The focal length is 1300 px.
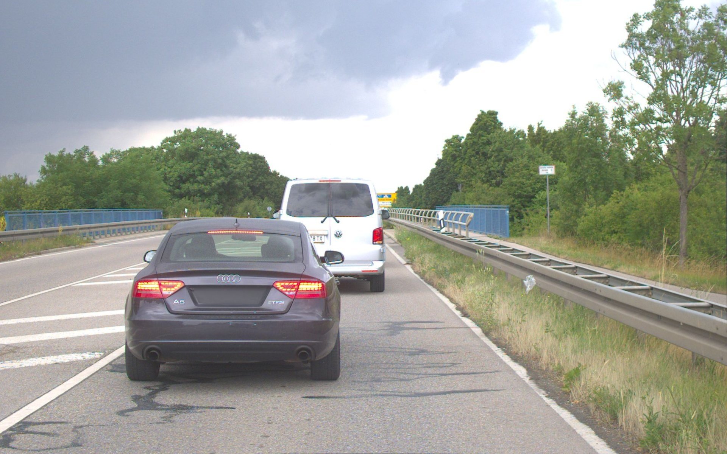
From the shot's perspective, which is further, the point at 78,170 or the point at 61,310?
the point at 78,170

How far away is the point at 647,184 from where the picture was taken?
3856 centimetres

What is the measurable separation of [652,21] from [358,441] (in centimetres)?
2298

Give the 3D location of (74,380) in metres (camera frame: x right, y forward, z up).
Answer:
(-2.48, 11.21, -1.35)

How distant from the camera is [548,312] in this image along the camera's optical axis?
1506cm

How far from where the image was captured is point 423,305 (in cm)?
1949

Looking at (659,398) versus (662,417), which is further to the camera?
(659,398)

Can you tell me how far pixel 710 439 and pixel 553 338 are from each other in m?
5.70

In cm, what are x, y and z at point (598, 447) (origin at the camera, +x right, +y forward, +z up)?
(151, 828, -142)

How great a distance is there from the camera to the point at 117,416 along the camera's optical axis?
30.4 ft

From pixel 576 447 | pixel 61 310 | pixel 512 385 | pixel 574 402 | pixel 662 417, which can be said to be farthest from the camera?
pixel 61 310

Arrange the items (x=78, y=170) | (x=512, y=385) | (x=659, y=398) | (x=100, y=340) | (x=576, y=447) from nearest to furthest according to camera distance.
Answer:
(x=576, y=447) → (x=659, y=398) → (x=512, y=385) → (x=100, y=340) → (x=78, y=170)

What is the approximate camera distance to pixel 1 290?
22924 mm

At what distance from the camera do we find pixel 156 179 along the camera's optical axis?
253 feet

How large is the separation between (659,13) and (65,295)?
53.1ft

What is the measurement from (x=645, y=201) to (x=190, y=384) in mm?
25854

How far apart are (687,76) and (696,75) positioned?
19cm

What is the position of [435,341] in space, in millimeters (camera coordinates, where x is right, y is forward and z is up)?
(841, 14652, -1332)

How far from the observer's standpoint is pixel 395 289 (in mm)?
22639

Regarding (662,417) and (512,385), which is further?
(512,385)

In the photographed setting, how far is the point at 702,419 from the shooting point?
770 centimetres

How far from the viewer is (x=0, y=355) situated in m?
13.0

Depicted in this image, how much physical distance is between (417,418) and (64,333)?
717cm
